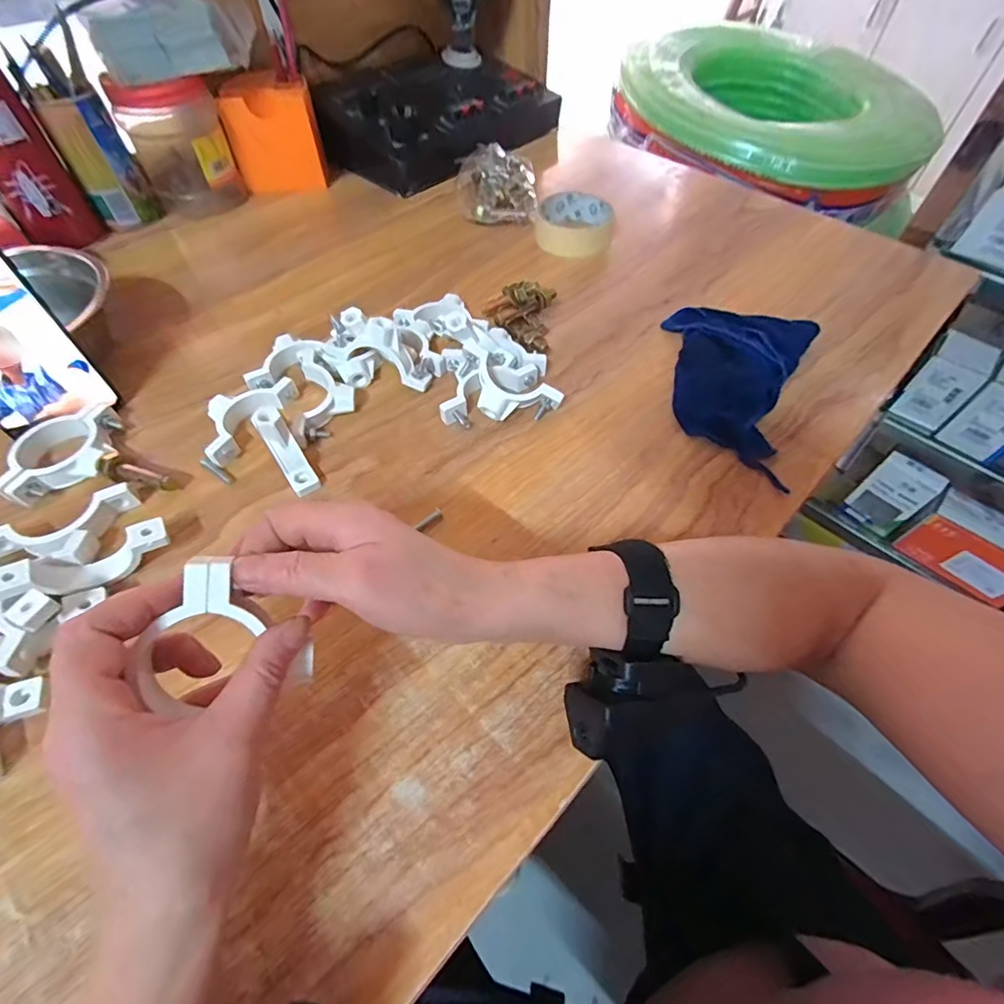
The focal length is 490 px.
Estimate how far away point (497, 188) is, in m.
0.577
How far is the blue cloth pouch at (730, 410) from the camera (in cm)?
40.9
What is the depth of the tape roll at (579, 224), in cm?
55.1
